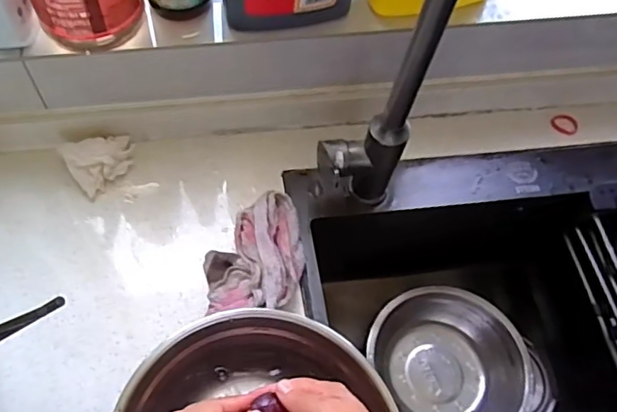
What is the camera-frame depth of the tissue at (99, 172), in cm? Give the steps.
Opposite edges: (58, 152), (133, 152)
True size across the view ≈ 9.0 cm
Size in the image = 133 - 58 = 75 px
Focal length ≈ 540 px
Depth = focal length * true size / size in the image = 540 * 9.0 / 75 = 64.8 cm
